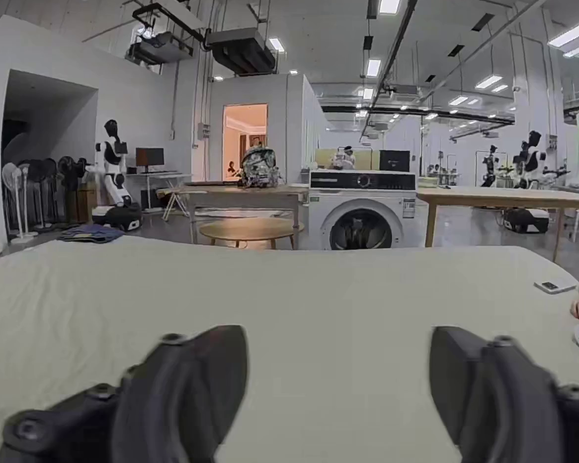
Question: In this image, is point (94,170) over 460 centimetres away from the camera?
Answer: Nope.

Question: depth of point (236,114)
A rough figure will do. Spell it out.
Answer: Six hundred fifty-two centimetres.

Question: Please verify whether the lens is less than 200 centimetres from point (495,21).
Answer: Nope.

